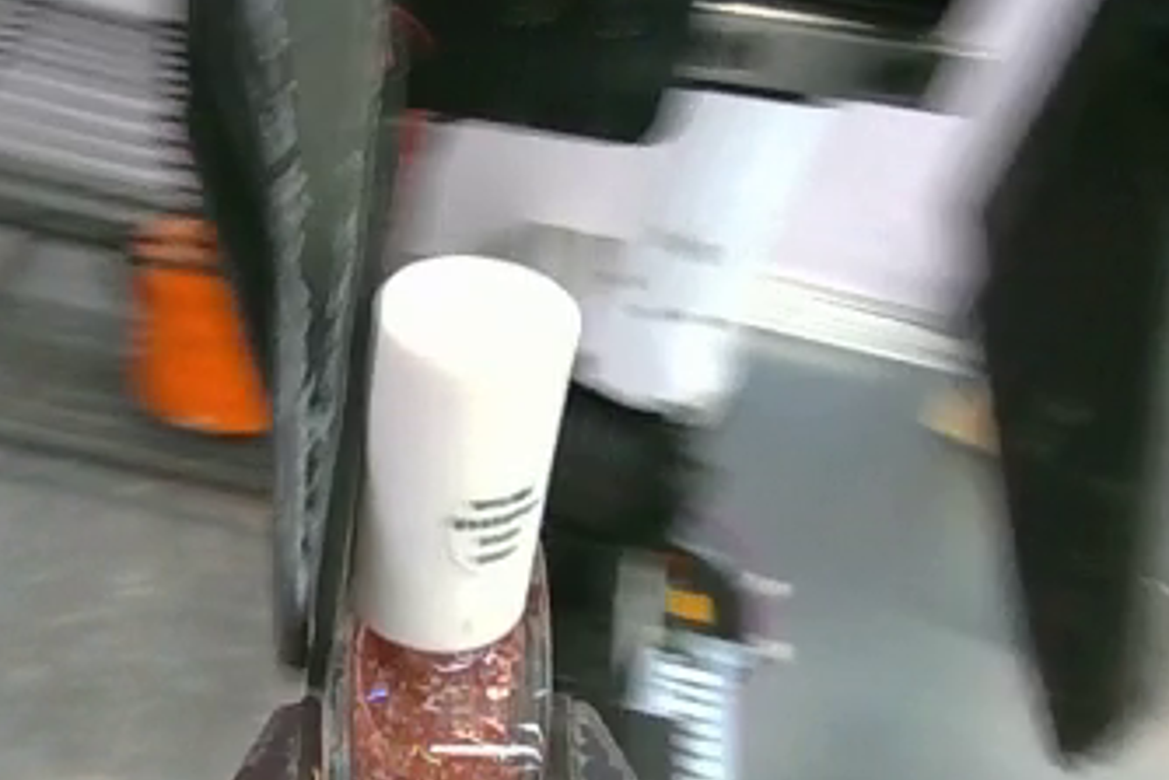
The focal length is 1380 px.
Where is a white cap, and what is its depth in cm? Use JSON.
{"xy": [477, 337], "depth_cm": 10.2}
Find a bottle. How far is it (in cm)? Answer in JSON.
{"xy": [435, 694], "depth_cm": 12.0}
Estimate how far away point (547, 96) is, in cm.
16.5
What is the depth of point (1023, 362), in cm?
14.6
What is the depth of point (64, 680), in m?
0.59
